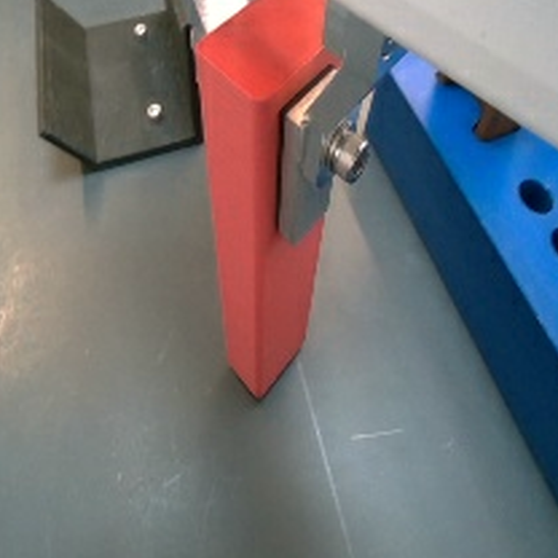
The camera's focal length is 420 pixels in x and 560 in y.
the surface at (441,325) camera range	10.3 inches
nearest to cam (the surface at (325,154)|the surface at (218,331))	The surface at (325,154)
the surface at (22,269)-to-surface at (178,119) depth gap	2.0 inches
